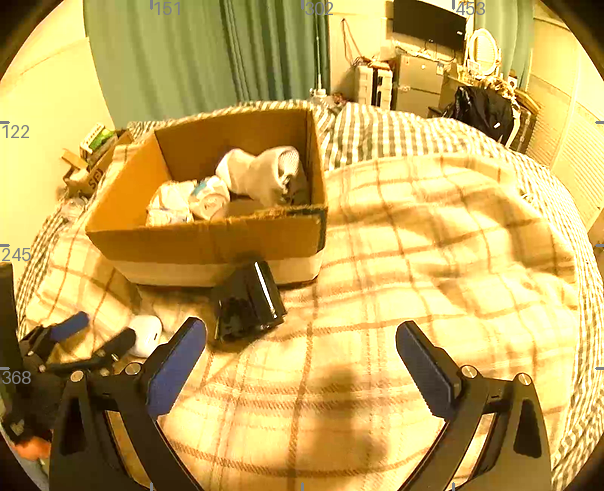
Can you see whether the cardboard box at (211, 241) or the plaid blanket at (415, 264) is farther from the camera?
The plaid blanket.
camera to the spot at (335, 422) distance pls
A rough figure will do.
11 centimeters.
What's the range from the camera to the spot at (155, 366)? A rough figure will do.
6 centimeters.
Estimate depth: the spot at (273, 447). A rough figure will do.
10 centimeters.
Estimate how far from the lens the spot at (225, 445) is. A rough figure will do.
10 centimeters.
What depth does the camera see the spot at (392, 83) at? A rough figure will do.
140 centimeters.
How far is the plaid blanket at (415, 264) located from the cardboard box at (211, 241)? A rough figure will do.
18 centimeters.
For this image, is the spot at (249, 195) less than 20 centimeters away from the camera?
No.
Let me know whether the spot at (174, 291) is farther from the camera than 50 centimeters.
No.
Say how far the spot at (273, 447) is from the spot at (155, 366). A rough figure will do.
9 centimeters.
